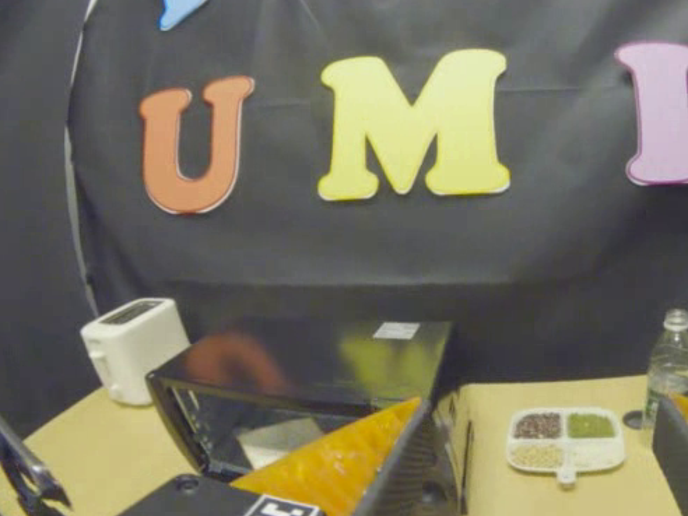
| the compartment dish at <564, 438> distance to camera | 50.1cm. |
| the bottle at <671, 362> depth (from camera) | 40.3cm. |
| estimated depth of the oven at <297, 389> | 44.2cm. |
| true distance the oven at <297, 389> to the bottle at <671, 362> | 42.0cm. |
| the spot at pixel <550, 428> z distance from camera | 52.9cm. |
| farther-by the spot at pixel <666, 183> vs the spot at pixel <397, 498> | 49.2cm. |
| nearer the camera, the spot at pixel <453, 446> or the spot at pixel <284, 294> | The spot at pixel <453, 446>. |
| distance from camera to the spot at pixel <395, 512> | 10.4cm. |
